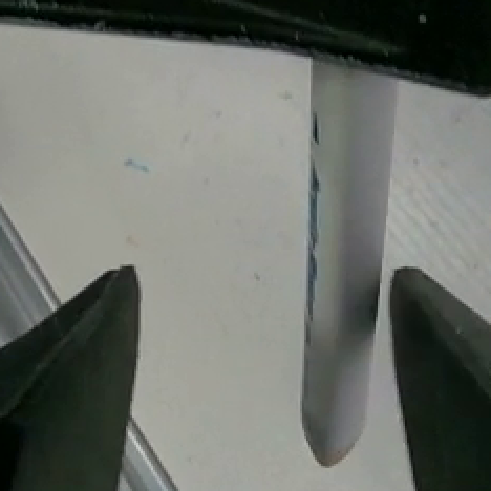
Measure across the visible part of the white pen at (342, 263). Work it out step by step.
Real span ≈ 1.1 cm
Endpoints: (310, 263), (381, 265)
Apparent span = √((381 - 310)² + (265 - 263)²) = 71 px
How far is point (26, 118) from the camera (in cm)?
45.1
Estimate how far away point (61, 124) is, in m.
0.436
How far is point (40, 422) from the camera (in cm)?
8.2
